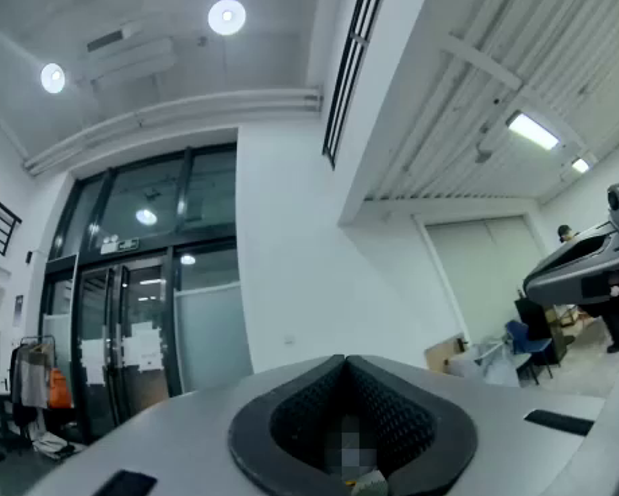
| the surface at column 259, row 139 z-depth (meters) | 2.961 |
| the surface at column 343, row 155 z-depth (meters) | 1.892 |
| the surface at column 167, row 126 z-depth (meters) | 2.907 |
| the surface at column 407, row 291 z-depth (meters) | 2.143 |
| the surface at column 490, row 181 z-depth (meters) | 2.482 |
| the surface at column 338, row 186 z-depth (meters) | 2.173 |
